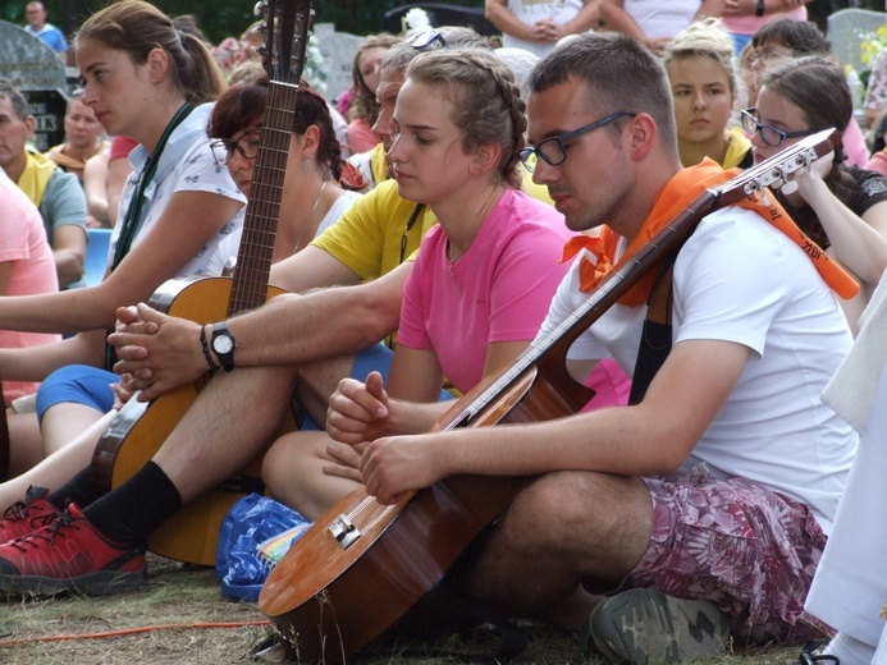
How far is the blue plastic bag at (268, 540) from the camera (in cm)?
802.3
